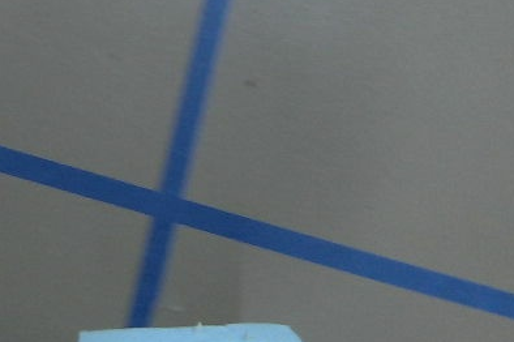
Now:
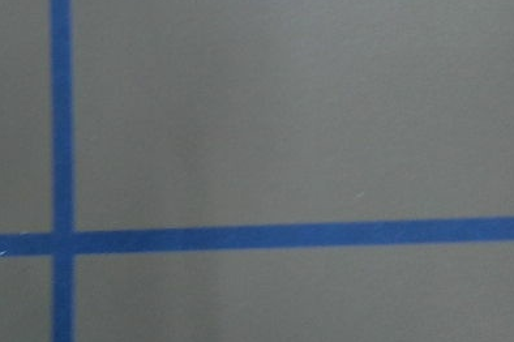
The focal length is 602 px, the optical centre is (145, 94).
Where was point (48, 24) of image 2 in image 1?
out of view
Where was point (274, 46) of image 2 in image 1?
out of view
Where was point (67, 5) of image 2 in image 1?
out of view
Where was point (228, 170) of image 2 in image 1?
out of view
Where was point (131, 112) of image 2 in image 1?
out of view
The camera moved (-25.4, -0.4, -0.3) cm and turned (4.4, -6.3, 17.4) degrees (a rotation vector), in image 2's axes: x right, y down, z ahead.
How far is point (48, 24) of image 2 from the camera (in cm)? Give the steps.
Same point in image 1: out of view, so can't triangulate
Estimated depth ≈ 28.8 cm
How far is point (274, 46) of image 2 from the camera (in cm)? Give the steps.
Same point in image 1: out of view, so can't triangulate
Estimated depth ≈ 27.8 cm
